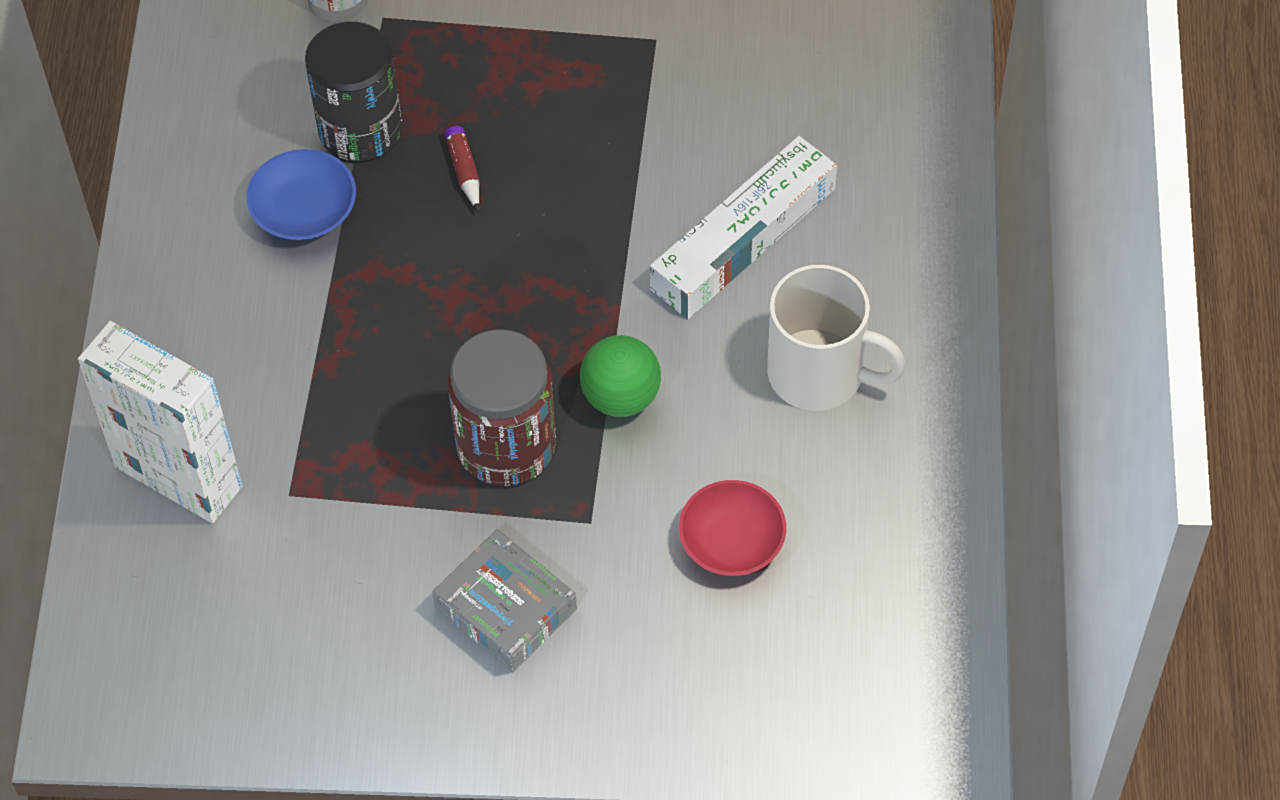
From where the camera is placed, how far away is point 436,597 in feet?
7.42

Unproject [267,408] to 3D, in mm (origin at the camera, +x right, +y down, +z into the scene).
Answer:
(-308, 7, 2378)

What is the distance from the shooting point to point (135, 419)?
223.5cm

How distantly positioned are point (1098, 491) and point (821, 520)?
0.27 meters

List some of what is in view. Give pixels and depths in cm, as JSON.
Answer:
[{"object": "can", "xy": [354, 91], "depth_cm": 241.1}]

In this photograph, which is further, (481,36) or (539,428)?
(481,36)

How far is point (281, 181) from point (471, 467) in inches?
13.40

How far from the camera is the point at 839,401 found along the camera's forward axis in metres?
2.37

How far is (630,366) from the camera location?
231.8cm

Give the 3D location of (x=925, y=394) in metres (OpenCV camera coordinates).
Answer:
(0.236, -0.005, 2.377)

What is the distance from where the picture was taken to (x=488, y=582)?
226.0 centimetres

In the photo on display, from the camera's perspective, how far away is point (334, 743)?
87.57 inches

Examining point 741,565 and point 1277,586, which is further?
point 1277,586

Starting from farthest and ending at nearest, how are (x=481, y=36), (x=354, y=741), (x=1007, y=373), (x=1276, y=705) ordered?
1. (x=1276, y=705)
2. (x=1007, y=373)
3. (x=481, y=36)
4. (x=354, y=741)

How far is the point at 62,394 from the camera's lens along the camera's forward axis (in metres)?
3.20

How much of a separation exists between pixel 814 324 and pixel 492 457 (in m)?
0.30

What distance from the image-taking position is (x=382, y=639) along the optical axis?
2.27 m

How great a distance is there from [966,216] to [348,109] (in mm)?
536
